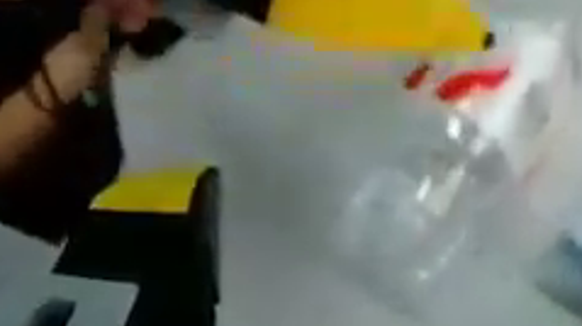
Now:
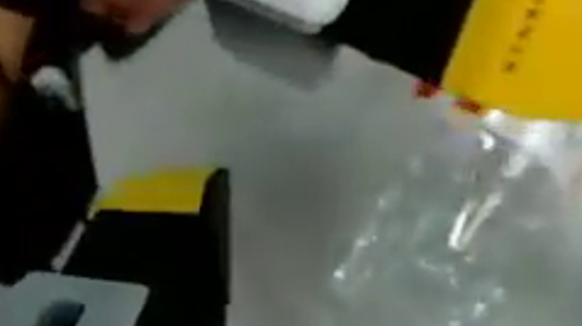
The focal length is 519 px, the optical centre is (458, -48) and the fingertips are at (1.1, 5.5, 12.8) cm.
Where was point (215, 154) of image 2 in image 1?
[218, 150]
